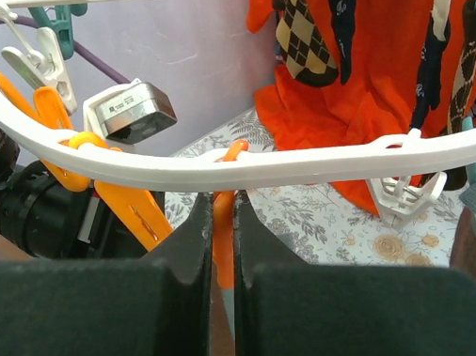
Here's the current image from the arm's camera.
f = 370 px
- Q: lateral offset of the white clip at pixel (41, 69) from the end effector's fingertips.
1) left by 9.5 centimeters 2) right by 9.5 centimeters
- 1
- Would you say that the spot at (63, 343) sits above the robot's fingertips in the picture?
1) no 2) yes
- 1
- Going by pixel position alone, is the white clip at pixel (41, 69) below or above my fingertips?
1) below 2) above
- 2
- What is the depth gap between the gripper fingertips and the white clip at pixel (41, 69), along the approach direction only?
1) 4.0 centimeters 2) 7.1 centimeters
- 2
